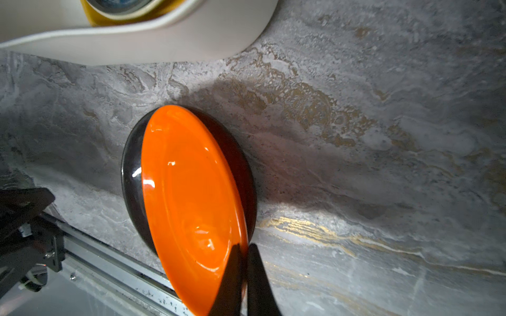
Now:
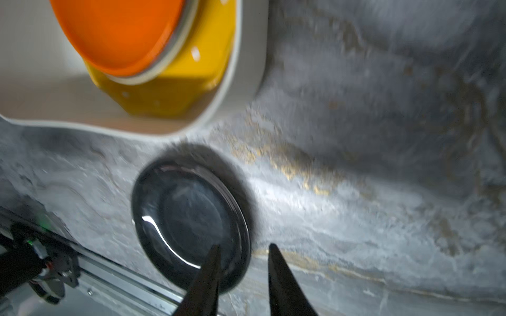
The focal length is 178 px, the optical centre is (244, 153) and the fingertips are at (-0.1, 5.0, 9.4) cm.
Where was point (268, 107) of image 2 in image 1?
[283, 44]
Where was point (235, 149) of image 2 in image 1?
[242, 98]
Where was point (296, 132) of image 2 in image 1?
[315, 70]
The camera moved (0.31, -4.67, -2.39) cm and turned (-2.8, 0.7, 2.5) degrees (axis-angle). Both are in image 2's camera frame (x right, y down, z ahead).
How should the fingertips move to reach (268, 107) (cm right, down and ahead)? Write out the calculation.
Same point in image 1: (283, 44)
Lens distortion: small
Without the rotation = (283, 44) rotated by (2.8, -0.7, -2.5) degrees = (277, 30)
Parallax in y = 30 - 107 = -77 px
Pixels from centre = 30 - 153 = -123 px
Depth = (focal length * move down - pixels from centre * move ahead) / parallax = (178 * (-4.67) - (-123) * (-2.39)) / (-77) = (-831.26 - 293.97) / (-77) = -1125.23 / (-77) = 14.6 cm
Right of the camera: about 2.0 cm
Down from the camera: about -3.5 cm
From the fingertips = (right, down, depth) - fingertips = (2.0, -3.5, 14.6) - (-0.1, 5.0, 9.4) = (2.1, -8.5, 5.2) cm
Is that point where the fingertips would close? no
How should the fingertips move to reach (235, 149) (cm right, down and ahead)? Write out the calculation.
Same point in image 1: (242, 98)
Lens distortion: small
Without the rotation = (242, 98) rotated by (2.8, -0.7, -2.5) degrees = (237, 88)
Parallax in y = 88 - 149 = -61 px
Pixels from centre = 88 - 153 = -65 px
Depth = (focal length * move down - pixels from centre * move ahead) / parallax = (178 * (-4.67) - (-65) * (-2.39)) / (-61) = (-831.26 - 155.35) / (-61) = -986.61 / (-61) = 16.2 cm
Right of the camera = (x - centre x) * depth / focal length = (235 - 244) * 16.2 / 178 = -0.8 cm
Down from the camera = (y - centre y) * depth / focal length = (149 - 153) * 16.2 / 178 = -0.4 cm
From the fingertips = (right, down, depth) - fingertips = (-0.8, -0.4, 16.2) - (-0.1, 5.0, 9.4) = (-0.7, -5.4, 6.8) cm
Is that point where the fingertips would close? no
